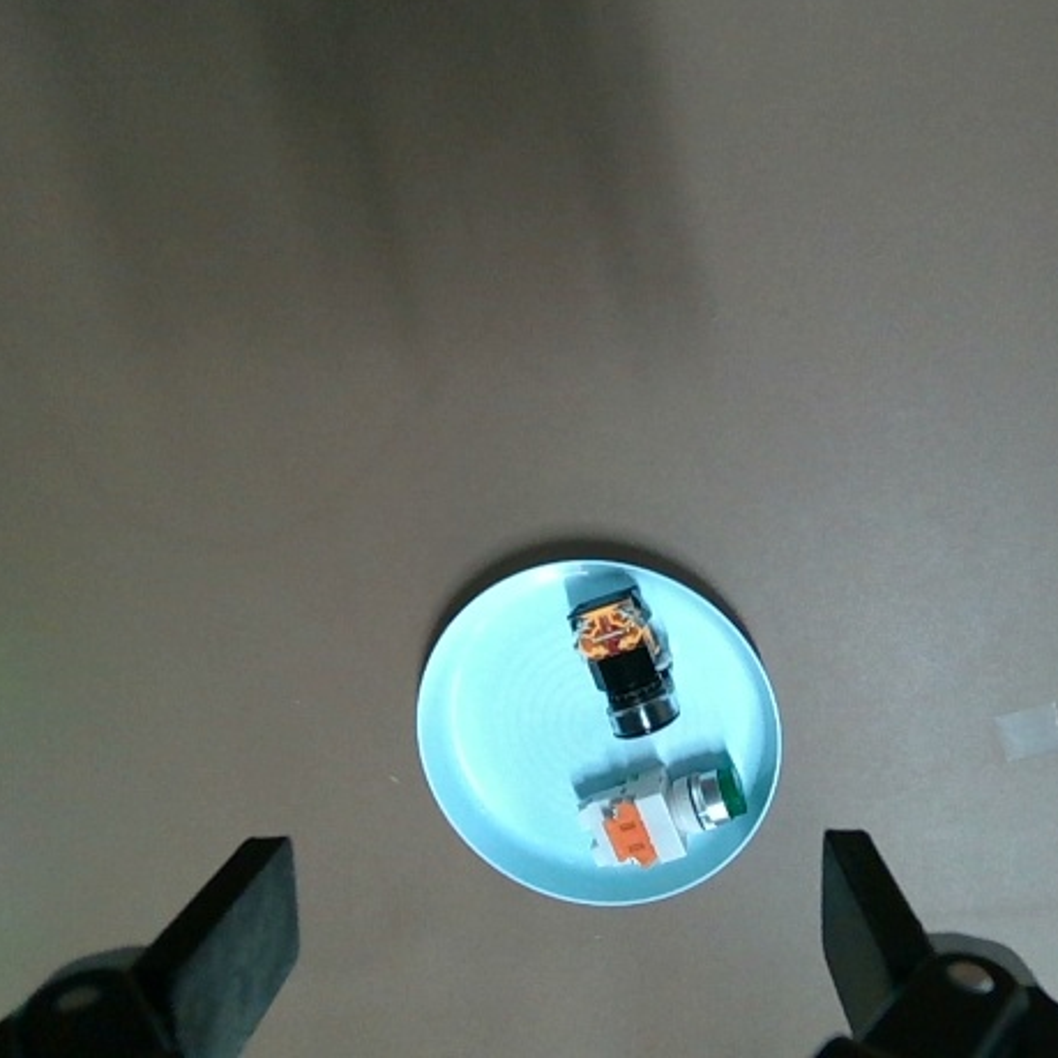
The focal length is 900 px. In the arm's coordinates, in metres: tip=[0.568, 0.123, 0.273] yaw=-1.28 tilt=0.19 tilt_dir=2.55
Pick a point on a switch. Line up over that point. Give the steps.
Switch: at (618, 655)
Where the gripper would land: (681, 524)
Error right in the picture: about -0.028 m
Error up in the picture: about -0.057 m
Picture right, in the arm's axes = (cos(yaw), sin(yaw)) = (cos(-1.28), sin(-1.28)) = (0.287, -0.958)
Picture up, in the arm's axes = (-sin(yaw), cos(yaw)) = (0.958, 0.287)
Move = error right * picture right + error up * picture up = -0.028 * (0.287, -0.958) + (-0.057) * (0.958, 0.287) = (-0.063, 0.010) m
Target = tip + move = (0.568, 0.123) + (-0.063, 0.010) = (0.505, 0.133) m
Length of the move = sqrt((-0.063)^2 + 0.010^2) = 0.064 m
Lined up before the move (within 0.02 m)? 0.064 >= 0.02, so no
